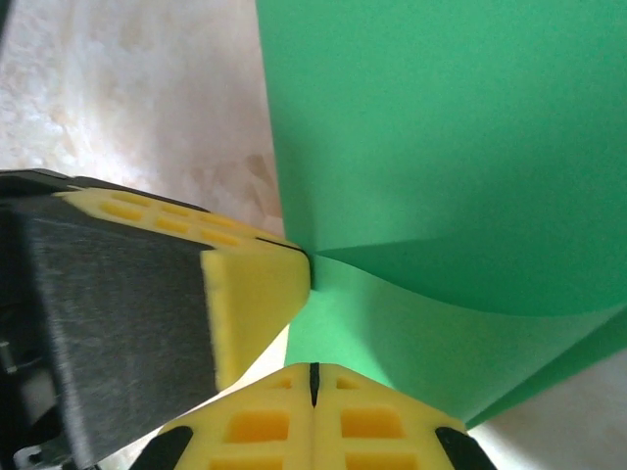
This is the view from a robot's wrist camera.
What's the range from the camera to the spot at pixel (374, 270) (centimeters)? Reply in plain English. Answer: The spot at pixel (374, 270) has a depth from the camera of 10.2 cm.
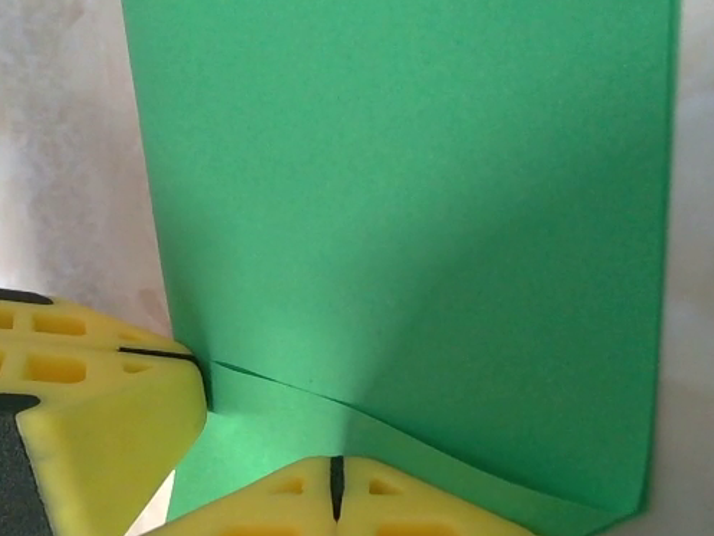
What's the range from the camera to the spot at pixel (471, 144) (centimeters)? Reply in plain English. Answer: The spot at pixel (471, 144) has a depth from the camera of 6.9 cm.
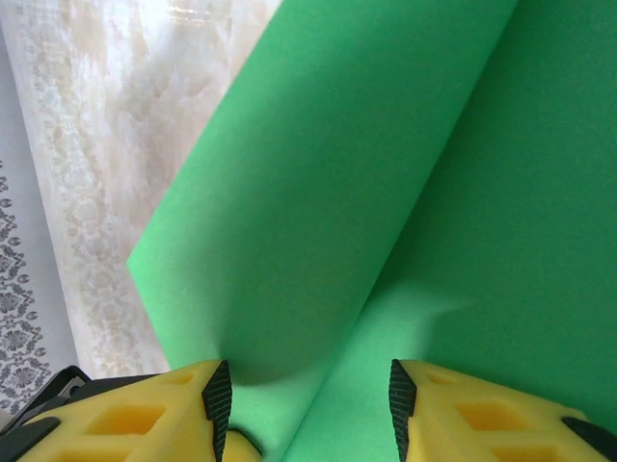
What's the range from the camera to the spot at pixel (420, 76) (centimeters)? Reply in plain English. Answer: The spot at pixel (420, 76) has a depth from the camera of 7.0 cm.
